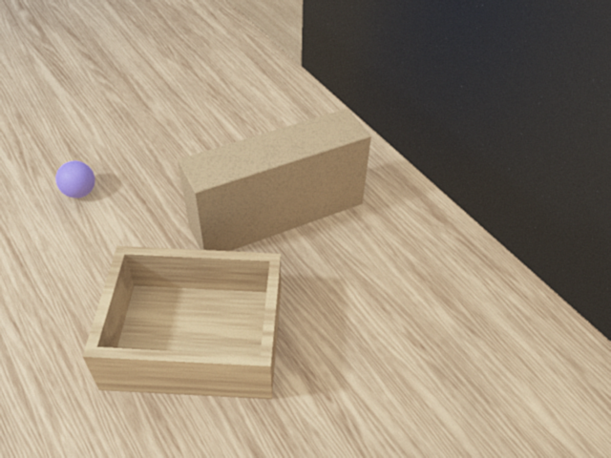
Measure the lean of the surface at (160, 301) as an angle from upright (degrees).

90 deg

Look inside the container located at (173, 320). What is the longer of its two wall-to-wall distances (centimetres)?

13.1 cm

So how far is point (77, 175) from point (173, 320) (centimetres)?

20.0 cm

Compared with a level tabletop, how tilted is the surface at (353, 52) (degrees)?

90 deg

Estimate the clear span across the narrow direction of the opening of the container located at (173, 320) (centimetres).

9.5 cm

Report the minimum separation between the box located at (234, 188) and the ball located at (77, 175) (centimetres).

11.4 cm

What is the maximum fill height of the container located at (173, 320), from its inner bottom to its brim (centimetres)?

4.8 cm

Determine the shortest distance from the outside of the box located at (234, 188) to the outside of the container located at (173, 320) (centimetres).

3.3 cm

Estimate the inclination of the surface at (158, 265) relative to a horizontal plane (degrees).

90 deg

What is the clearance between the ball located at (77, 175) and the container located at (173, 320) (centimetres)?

12.3 cm

